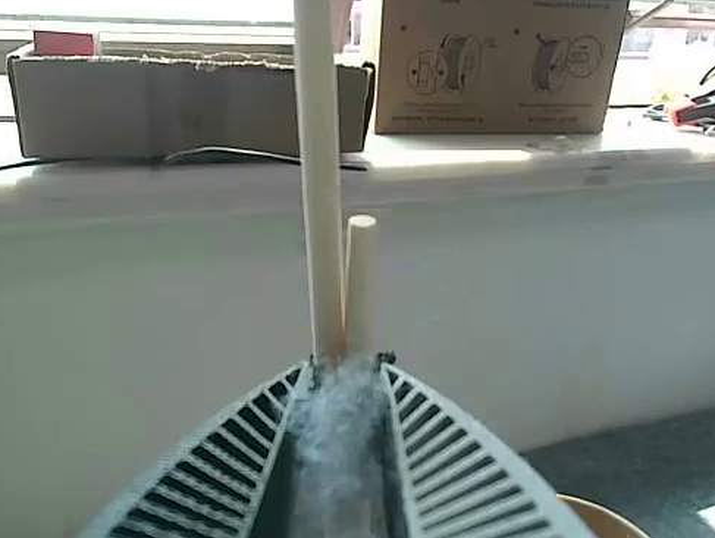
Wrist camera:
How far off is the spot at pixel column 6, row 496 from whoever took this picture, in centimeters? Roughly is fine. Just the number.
40
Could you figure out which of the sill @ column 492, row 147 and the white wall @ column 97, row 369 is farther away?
sill
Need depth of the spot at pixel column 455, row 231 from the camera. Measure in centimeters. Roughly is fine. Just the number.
46
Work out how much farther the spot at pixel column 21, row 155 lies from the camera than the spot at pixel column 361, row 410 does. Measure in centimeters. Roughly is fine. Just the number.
22
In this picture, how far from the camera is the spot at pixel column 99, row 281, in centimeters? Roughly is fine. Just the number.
38
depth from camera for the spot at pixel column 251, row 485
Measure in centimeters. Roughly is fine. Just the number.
10
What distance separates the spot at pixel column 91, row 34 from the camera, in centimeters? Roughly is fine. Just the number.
37
